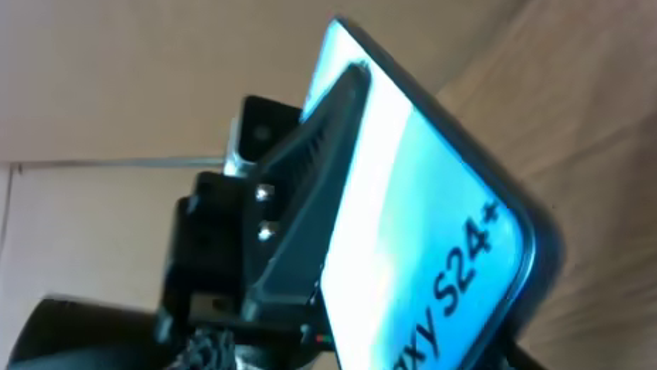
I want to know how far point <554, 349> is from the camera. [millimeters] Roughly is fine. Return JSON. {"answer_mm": 413}
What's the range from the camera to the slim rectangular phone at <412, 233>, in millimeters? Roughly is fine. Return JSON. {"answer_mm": 105}
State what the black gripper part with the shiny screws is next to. The black gripper part is next to the flat, phone-shaped object.
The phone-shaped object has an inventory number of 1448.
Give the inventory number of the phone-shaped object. 1448
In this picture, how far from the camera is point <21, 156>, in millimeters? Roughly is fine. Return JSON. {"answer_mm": 887}
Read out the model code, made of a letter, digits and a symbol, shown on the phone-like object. S24+
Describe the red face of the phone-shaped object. The face of the phone-shaped object is bright blue, not red.
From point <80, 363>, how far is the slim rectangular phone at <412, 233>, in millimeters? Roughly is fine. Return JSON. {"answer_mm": 168}
